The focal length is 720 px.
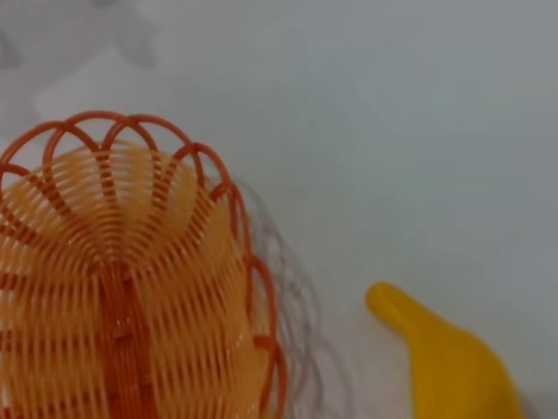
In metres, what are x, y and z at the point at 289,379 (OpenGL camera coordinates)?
(0.004, -0.065, -0.279)

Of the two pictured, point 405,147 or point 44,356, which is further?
point 405,147

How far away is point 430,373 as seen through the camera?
255 mm

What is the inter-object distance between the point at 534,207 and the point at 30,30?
0.295 metres

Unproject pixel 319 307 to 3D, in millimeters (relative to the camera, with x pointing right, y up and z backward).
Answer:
(16, -40, -294)

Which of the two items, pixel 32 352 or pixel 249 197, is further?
pixel 249 197

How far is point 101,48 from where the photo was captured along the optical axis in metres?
0.401

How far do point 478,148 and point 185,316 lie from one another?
0.492 ft

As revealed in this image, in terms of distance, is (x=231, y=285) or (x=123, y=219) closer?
(x=231, y=285)

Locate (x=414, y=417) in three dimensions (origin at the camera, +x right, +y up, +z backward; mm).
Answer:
(47, -72, -255)

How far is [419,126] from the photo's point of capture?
33.9 centimetres

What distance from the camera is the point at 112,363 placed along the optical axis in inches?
11.25

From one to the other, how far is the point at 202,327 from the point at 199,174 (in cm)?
6.3

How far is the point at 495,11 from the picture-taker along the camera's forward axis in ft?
1.225

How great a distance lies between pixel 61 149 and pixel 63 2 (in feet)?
0.382

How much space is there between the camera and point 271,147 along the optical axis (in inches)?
13.57

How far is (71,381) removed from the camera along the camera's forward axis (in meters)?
0.282

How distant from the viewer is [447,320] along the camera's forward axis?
28.3 centimetres

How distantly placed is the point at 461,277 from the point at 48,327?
0.167m

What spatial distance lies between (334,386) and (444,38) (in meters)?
0.191

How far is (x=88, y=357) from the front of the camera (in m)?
0.289
